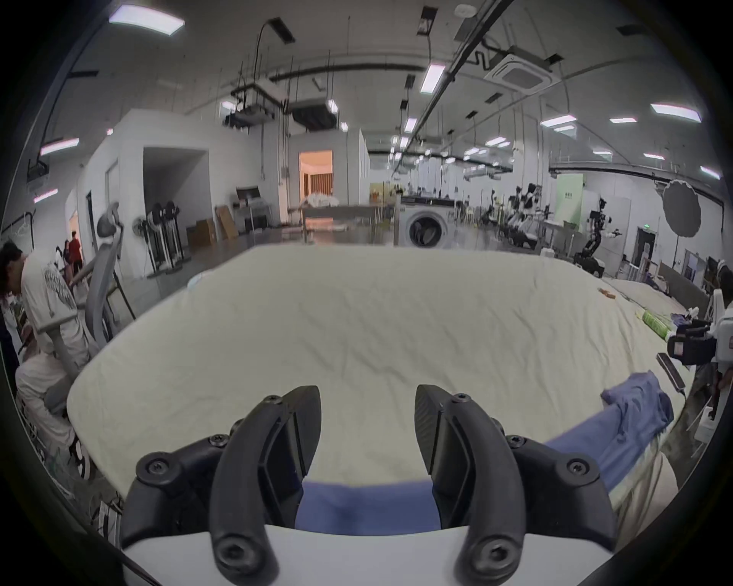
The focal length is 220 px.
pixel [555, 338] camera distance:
37 cm
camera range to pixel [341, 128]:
556 cm
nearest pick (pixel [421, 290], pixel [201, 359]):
Pixel [201, 359]
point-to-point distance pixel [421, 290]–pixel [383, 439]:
44 cm
